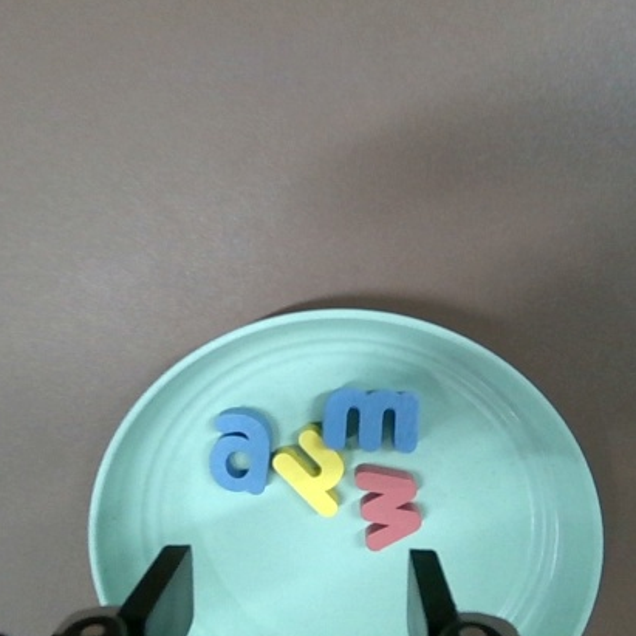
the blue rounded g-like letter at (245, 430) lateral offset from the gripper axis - Left by 0.026 m.
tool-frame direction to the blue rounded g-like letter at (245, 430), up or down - Up.
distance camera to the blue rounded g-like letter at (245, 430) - 0.237 m.
